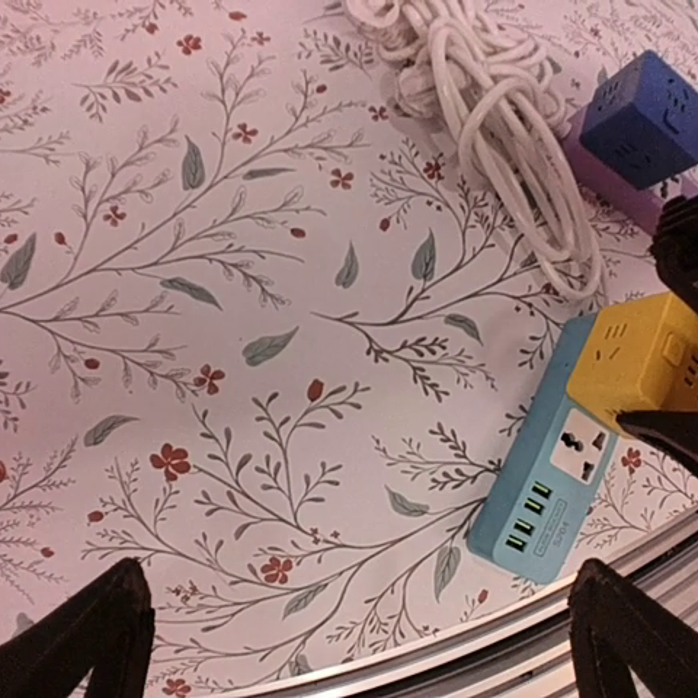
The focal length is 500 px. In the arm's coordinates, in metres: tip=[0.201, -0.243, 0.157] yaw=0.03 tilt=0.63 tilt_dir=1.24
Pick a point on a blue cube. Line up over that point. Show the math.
Blue cube: at (646, 119)
Where the gripper would land: (284, 490)
Error right in the picture ≈ 0.186 m
Error up in the picture ≈ 0.198 m
Picture right, in the arm's axes = (cos(yaw), sin(yaw)) = (cos(0.03), sin(0.03)) = (1.000, 0.030)
Picture up, in the arm's axes = (-sin(yaw), cos(yaw)) = (-0.030, 1.000)
Move = error right × picture right + error up × picture up = 0.186 × (1.000, 0.030) + 0.198 × (-0.030, 1.000) = (0.180, 0.204) m
Target = tip + move = (0.201, -0.243) + (0.180, 0.204) = (0.381, -0.039) m
Length of the move = √(0.180² + 0.204²) = 0.272 m
Already lined up (within 0.02 m)? 0.272 ≥ 0.02, so no
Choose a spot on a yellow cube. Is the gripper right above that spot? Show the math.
Yellow cube: at (652, 356)
Where the gripper would land: (284, 490)
Error right in the picture ≈ 0.155 m
Error up in the picture ≈ 0.060 m
Picture right, in the arm's axes = (cos(yaw), sin(yaw)) = (cos(0.03), sin(0.03)) = (1.000, 0.030)
Picture up, in the arm's axes = (-sin(yaw), cos(yaw)) = (-0.030, 1.000)
Move = error right × picture right + error up × picture up = 0.155 × (1.000, 0.030) + 0.060 × (-0.030, 1.000) = (0.153, 0.065) m
Target = tip + move = (0.201, -0.243) + (0.153, 0.065) = (0.354, -0.178) m
Length of the move = √(0.153² + 0.065²) = 0.166 m
Lined up (within 0.02 m)? 0.166 ≥ 0.02, so no
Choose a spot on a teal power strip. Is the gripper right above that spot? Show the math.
Teal power strip: at (543, 493)
Where the gripper would land: (284, 490)
Error right in the picture ≈ 0.132 m
Error up in the picture ≈ -0.006 m
Picture right, in the arm's axes = (cos(yaw), sin(yaw)) = (cos(0.03), sin(0.03)) = (1.000, 0.030)
Picture up, in the arm's axes = (-sin(yaw), cos(yaw)) = (-0.030, 1.000)
Move = error right × picture right + error up × picture up = 0.132 × (1.000, 0.030) + (-0.006) × (-0.030, 1.000) = (0.132, -0.002) m
Target = tip + move = (0.201, -0.243) + (0.132, -0.002) = (0.333, -0.245) m
Length of the move = √(0.132² + (-0.002)²) = 0.132 m
Lined up (within 0.02 m)? 0.132 ≥ 0.02, so no
